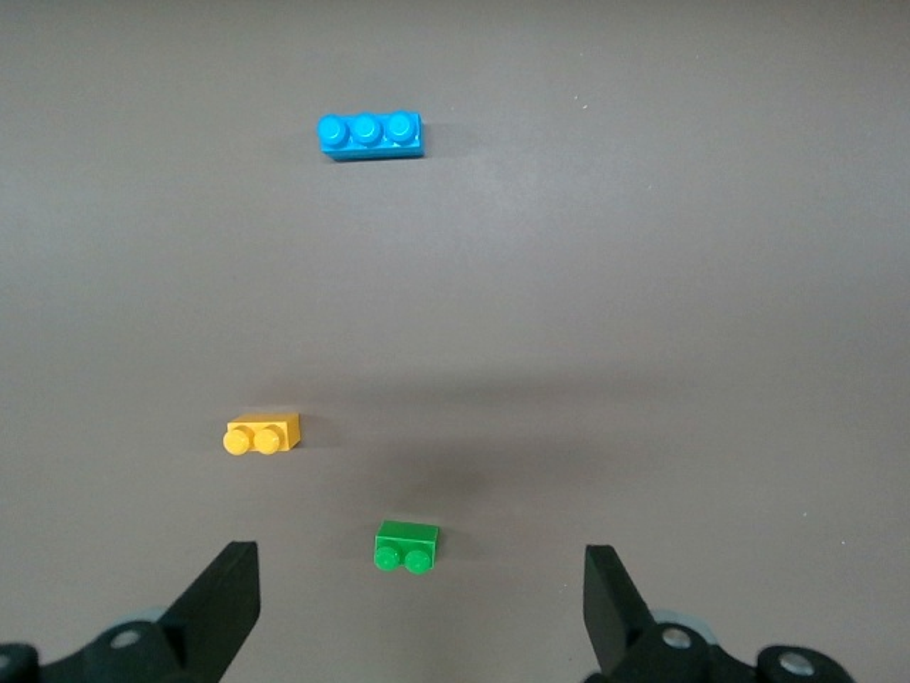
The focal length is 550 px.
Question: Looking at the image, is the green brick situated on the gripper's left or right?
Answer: I'd say left.

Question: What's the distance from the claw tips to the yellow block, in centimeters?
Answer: I'd put it at 42.7 cm.

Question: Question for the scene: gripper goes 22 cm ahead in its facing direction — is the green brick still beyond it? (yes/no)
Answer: Yes

